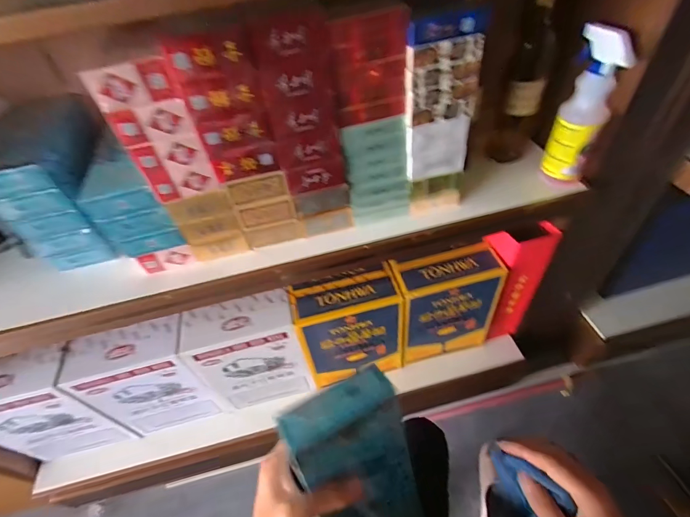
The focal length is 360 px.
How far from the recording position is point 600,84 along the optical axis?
522mm

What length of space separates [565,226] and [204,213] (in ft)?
3.168

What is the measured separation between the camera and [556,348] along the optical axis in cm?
119.5

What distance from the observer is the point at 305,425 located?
0.888ft

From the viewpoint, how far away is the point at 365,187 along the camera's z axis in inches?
23.17

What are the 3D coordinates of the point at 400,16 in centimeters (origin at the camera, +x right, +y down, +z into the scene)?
(6.5, -28.6, 42.3)

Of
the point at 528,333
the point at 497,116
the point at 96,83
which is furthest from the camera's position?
the point at 528,333

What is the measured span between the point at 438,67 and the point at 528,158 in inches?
13.69

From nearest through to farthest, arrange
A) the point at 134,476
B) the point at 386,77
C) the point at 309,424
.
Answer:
the point at 309,424 < the point at 386,77 < the point at 134,476

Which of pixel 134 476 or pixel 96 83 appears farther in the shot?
pixel 134 476

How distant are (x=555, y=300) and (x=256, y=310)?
0.947 m

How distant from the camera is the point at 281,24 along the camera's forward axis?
0.397 metres

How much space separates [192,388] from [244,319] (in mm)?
251

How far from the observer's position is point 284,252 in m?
0.649

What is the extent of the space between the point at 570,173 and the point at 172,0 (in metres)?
0.629

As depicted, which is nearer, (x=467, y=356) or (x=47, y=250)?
(x=47, y=250)

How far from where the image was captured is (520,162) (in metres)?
0.717

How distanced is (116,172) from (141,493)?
987 mm

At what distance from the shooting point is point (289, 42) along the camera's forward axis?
41.0 cm

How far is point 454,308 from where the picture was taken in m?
0.855

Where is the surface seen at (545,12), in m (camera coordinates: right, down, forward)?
(0.298, -0.366, 0.532)

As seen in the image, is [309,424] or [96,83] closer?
[309,424]

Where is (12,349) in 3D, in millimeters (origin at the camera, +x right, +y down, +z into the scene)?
(-659, 180, 711)
